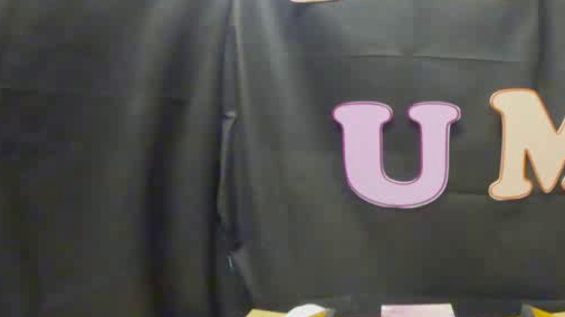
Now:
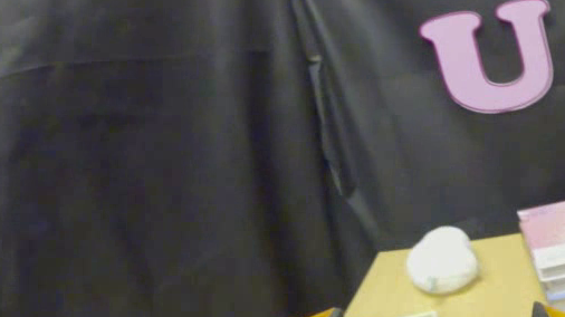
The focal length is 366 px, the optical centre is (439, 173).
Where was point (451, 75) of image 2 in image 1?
[352, 162]
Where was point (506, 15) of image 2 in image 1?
[416, 115]
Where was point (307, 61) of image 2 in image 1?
[222, 116]
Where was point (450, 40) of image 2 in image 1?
[358, 128]
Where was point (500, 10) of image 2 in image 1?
[412, 109]
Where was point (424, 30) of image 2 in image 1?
[337, 113]
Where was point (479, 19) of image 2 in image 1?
[390, 114]
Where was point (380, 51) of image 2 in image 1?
[290, 123]
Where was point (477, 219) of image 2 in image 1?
[352, 297]
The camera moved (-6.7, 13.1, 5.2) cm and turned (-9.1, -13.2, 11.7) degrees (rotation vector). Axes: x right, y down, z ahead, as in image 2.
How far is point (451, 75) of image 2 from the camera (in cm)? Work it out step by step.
Same point in image 1: (352, 162)
Lens distortion: too large to triangulate
Depth by eye: about 93.5 cm
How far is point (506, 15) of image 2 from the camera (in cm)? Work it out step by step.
Same point in image 1: (416, 115)
Lens distortion: too large to triangulate
Depth by eye: about 86.2 cm
